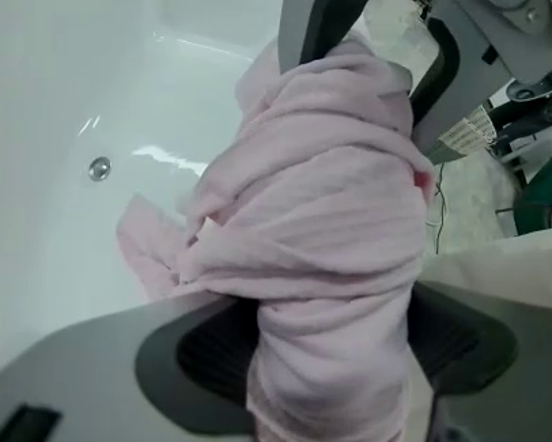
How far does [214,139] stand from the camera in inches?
24.58

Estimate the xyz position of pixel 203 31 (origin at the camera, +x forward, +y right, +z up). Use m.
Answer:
(0.675, -0.372, 0.790)

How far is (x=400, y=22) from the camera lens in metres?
1.48

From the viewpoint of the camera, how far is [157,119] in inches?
23.90

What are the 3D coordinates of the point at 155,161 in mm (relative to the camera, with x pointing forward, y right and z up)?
(585, -369, 165)

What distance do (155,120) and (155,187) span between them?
9.20 inches

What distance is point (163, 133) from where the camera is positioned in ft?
1.98

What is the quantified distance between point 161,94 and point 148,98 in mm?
45

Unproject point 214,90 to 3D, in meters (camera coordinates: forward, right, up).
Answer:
(0.660, -0.246, 0.458)

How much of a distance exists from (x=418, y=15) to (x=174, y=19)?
3771mm

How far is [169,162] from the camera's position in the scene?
23.21 inches

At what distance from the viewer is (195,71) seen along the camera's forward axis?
66.4 centimetres

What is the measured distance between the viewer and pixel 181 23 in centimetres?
64.9

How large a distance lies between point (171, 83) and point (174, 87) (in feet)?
0.09

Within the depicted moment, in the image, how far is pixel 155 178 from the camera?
1.887ft

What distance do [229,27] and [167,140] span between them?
1.854 ft

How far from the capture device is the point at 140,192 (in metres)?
0.56
